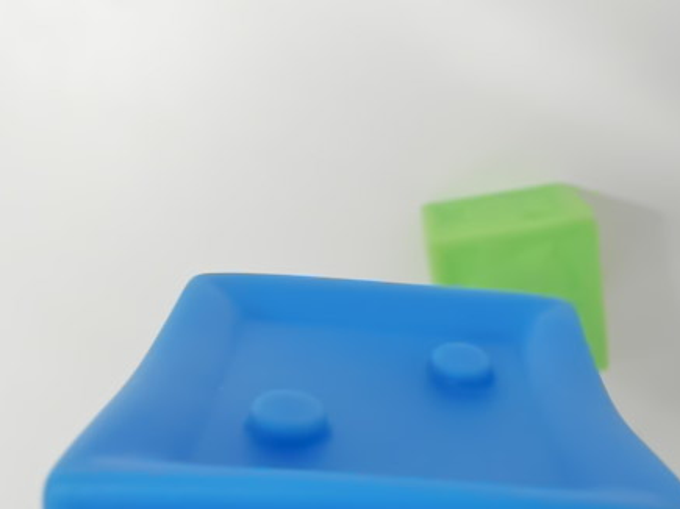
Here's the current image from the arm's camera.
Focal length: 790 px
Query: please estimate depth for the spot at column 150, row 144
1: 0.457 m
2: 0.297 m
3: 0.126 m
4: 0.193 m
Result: 2
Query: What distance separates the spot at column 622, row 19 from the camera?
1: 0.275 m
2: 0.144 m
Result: 1
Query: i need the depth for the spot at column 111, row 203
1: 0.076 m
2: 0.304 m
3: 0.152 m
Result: 2
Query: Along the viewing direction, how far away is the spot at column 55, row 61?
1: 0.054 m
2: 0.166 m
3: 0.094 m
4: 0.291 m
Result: 4
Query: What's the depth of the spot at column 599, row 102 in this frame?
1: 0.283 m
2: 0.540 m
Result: 1
